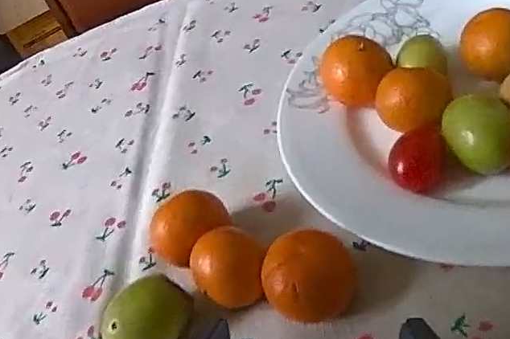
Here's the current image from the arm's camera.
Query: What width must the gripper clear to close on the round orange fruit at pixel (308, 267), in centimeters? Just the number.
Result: 3.3
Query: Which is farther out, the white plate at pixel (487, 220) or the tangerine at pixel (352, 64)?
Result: tangerine
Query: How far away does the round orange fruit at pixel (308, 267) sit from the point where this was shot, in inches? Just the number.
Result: 7.8
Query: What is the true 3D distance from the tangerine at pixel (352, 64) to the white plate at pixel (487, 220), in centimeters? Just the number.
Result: 9.6
